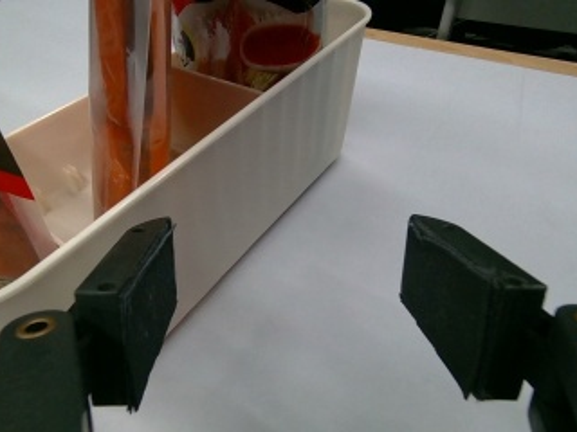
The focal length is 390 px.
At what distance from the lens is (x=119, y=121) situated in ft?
0.401

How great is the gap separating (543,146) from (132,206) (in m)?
0.277

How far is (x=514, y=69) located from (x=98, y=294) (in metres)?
0.394

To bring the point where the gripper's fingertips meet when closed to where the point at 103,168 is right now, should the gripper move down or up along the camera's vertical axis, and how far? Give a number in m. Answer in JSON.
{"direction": "up", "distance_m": 0.024}

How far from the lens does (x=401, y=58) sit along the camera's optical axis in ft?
1.225

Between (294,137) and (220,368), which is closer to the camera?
(220,368)

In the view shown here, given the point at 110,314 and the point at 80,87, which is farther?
the point at 80,87

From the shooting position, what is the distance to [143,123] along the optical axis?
117 mm

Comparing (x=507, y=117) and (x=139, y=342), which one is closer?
(x=139, y=342)

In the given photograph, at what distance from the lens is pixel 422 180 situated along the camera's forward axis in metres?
0.254

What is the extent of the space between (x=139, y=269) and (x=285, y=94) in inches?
4.42

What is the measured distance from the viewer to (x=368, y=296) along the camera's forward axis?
0.643 ft

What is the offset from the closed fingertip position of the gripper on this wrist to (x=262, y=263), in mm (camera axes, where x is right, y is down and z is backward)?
(-14, 19, -96)

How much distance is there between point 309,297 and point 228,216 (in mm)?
60

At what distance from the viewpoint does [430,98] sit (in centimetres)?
32.3

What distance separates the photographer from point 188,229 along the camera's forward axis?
146 millimetres

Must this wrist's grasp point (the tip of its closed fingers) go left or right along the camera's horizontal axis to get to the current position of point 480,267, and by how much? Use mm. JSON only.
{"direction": "right", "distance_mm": 36}

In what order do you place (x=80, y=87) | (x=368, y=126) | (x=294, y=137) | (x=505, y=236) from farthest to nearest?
(x=80, y=87) > (x=368, y=126) > (x=505, y=236) > (x=294, y=137)

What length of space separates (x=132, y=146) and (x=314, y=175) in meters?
0.132

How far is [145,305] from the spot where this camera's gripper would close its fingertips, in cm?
4.9

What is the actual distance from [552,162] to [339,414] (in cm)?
21.7

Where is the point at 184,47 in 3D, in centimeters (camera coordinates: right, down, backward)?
(-6.7, -10.9, -24.9)

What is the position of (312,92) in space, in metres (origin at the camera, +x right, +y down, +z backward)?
(0.011, -0.058, -0.184)

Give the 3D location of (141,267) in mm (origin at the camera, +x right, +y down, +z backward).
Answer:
(-28, 10, -73)

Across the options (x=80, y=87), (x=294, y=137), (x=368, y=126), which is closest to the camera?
(x=294, y=137)

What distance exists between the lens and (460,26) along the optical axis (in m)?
1.783

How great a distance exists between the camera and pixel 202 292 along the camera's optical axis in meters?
0.182
